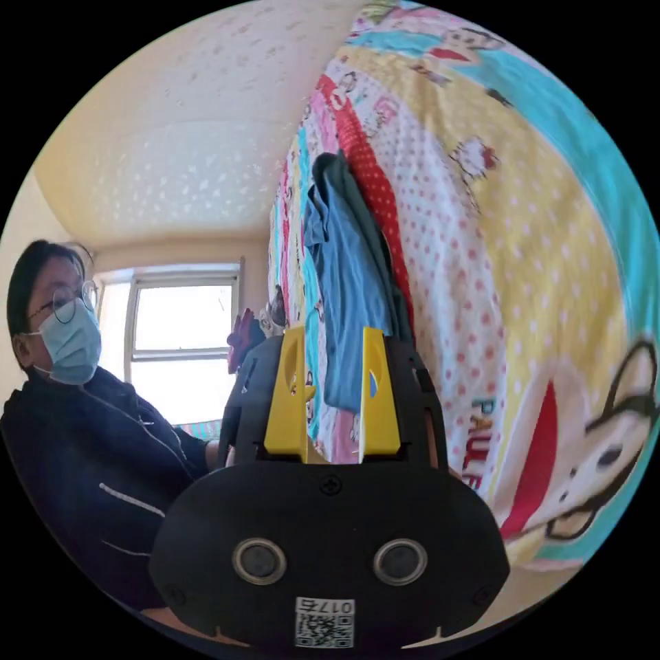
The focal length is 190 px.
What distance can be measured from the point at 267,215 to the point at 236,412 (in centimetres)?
166.7

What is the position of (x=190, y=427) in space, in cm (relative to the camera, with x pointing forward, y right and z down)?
(115.0, -105.4, 67.8)

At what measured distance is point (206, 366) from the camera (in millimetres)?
1503

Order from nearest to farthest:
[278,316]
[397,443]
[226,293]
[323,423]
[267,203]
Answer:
1. [397,443]
2. [323,423]
3. [278,316]
4. [267,203]
5. [226,293]

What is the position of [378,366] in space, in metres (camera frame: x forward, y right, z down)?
(0.089, 0.023, 0.013)

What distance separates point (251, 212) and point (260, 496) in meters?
1.694

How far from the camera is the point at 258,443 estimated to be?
0.061 m

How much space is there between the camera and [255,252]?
1.605 metres

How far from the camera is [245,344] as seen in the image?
2.593 feet

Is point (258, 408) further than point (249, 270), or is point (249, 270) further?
point (249, 270)

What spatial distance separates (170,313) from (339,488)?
2069 mm

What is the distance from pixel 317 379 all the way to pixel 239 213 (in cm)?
147.9

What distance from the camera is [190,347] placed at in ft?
4.856

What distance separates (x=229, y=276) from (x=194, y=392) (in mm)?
1108

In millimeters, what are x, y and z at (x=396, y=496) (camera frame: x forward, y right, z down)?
(41, 18, 43)

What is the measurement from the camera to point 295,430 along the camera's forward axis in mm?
65

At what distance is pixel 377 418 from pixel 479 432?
101 millimetres

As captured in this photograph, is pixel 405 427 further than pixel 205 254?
No

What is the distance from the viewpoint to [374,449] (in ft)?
0.195

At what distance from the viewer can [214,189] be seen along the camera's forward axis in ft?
3.120

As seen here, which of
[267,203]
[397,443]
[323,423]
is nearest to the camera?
[397,443]

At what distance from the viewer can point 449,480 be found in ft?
0.139

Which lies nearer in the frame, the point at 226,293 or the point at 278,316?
the point at 278,316
